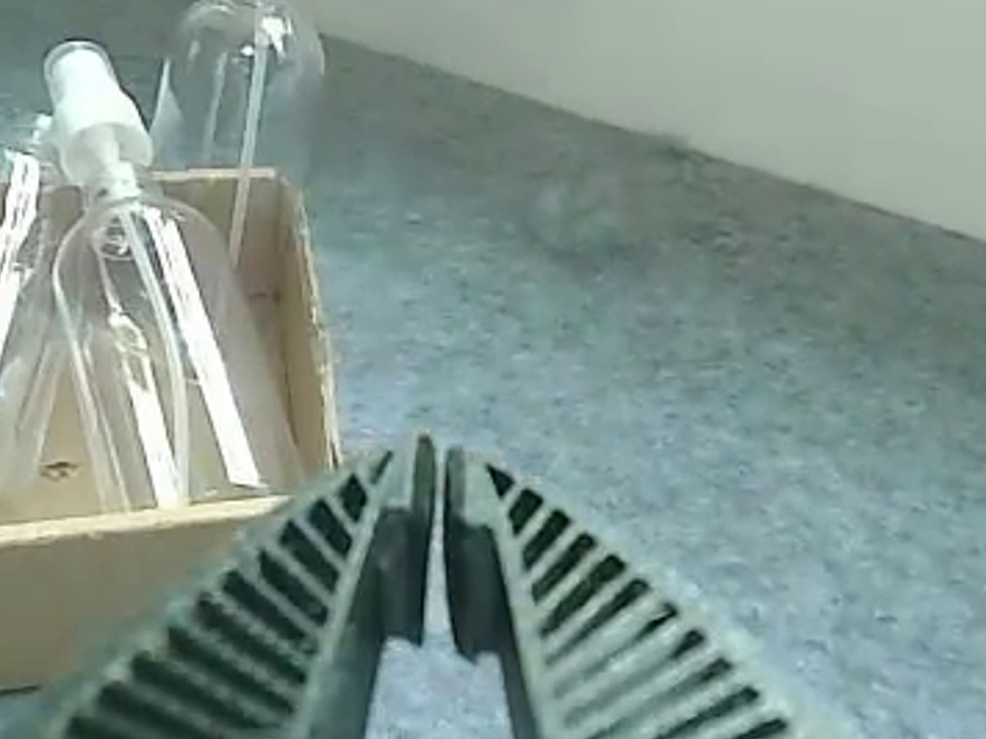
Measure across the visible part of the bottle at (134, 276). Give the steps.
Physical span: about 4.2 cm
Endpoints: (58, 296), (224, 254)
Apparent span = sqrt((224 - 58)^2 + (296 - 254)^2) = 171 px
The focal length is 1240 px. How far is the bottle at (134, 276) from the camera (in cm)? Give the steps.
Distance from the camera = focal length * physical span / apparent span = 1240 * 4.2 / 171 = 30.5 cm
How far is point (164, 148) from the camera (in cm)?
33.4
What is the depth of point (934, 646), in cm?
27.5
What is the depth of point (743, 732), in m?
0.09
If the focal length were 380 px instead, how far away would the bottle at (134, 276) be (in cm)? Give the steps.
Distance from the camera = focal length * physical span / apparent span = 380 * 4.2 / 171 = 9.3 cm
